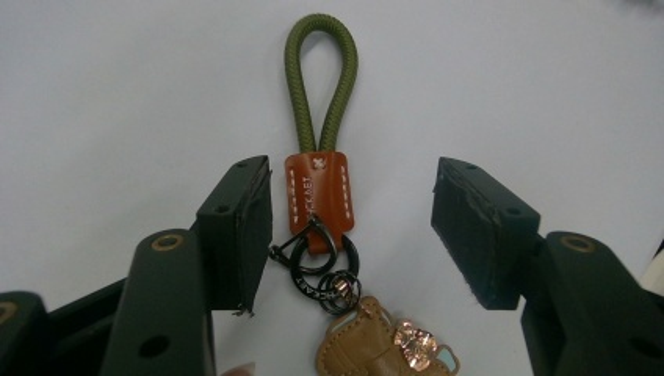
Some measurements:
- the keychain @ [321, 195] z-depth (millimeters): 132
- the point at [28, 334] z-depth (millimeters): 55
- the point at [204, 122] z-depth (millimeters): 144
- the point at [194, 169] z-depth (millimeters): 140
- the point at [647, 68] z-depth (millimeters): 187
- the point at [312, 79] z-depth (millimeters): 156
